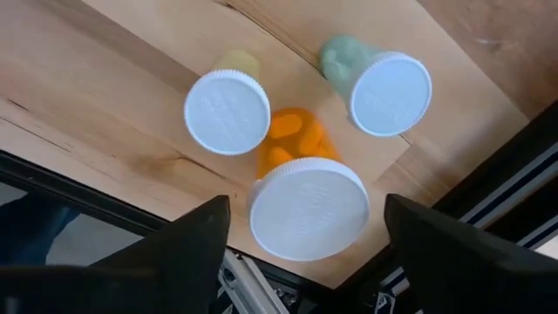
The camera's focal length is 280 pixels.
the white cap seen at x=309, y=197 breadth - 4.3 centimetres
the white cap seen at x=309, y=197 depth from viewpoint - 10.0 centimetres
